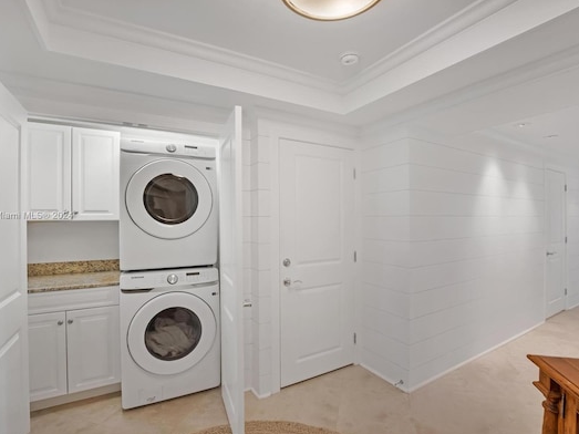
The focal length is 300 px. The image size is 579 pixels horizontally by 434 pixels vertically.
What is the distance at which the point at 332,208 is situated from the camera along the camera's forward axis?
8.69 feet

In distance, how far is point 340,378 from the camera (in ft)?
8.44

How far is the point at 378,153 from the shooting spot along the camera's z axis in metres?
2.65

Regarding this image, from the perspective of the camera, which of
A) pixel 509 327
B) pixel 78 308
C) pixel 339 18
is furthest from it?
pixel 509 327

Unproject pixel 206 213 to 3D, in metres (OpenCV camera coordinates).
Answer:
(-0.67, -0.03, 2.42)

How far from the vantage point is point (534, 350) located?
3194 millimetres

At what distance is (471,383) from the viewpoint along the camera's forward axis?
98.3 inches

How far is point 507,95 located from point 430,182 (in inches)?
33.0

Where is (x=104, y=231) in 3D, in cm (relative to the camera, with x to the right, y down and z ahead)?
(-166, 13, 270)

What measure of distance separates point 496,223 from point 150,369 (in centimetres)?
348

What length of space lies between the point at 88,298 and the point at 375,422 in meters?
2.19

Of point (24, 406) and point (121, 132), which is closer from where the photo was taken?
point (24, 406)

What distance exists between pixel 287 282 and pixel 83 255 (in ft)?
5.95

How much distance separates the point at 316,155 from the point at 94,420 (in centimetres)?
248

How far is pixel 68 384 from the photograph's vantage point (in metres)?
2.11

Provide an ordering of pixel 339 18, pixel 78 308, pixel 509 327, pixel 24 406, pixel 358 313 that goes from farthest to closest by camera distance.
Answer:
pixel 509 327 > pixel 358 313 > pixel 78 308 > pixel 24 406 > pixel 339 18

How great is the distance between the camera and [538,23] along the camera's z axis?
4.26 feet

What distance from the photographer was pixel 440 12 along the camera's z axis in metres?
1.50

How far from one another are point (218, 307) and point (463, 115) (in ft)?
7.61

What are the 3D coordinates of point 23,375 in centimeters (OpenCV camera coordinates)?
(-143, 85, 161)

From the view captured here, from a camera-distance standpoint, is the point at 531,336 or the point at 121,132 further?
the point at 531,336

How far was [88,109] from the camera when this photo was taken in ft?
6.48

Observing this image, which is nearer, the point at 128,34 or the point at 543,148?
the point at 128,34
